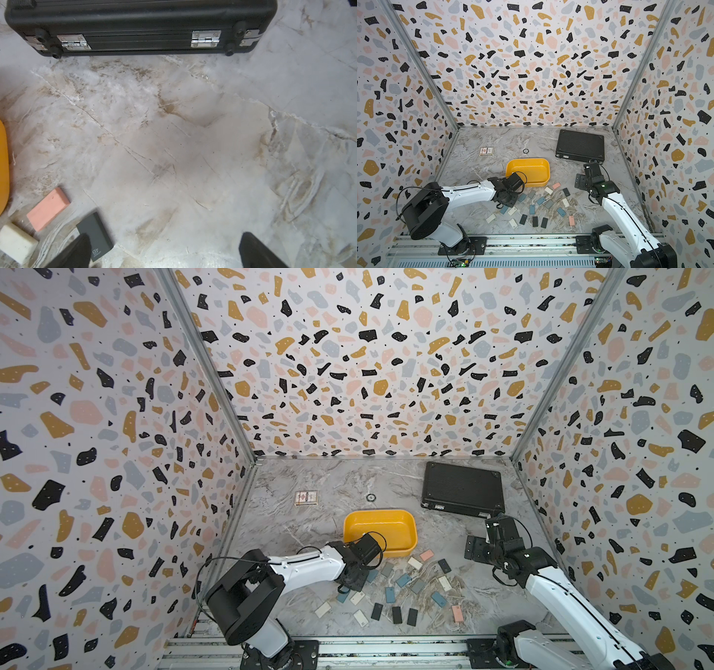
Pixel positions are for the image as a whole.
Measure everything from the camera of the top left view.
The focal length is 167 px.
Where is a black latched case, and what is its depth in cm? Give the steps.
Location: (137, 22)
Opposite edges: (12, 29), (266, 29)
Span in the image = 266 − 12 = 254 px
True span ≈ 28.6 cm
Depth = focal length × true span ÷ span in the image = 167 × 28.6 ÷ 254 = 18.8 cm
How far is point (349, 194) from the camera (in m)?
0.19
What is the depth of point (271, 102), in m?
0.21
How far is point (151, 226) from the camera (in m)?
0.20
